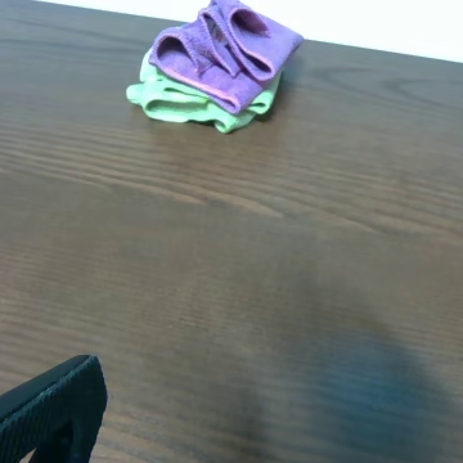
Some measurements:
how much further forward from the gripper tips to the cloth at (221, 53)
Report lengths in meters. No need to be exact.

0.33 m

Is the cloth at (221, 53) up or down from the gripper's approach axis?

up

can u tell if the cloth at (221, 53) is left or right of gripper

left

